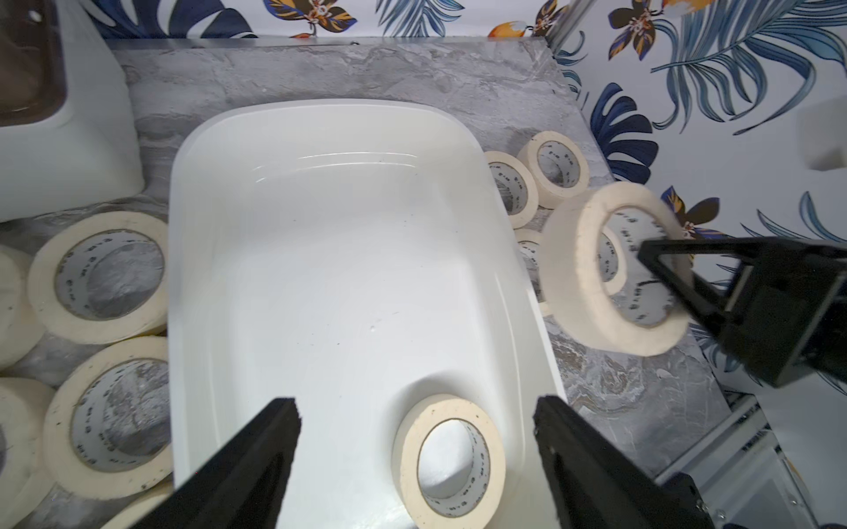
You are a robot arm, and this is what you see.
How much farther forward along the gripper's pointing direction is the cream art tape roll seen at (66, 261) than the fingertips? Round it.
~17 cm
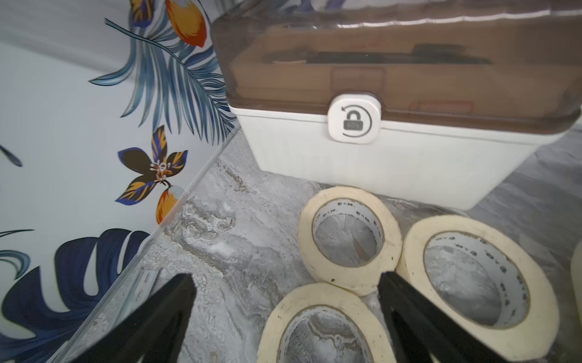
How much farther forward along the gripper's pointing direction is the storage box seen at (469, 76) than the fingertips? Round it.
~11 cm
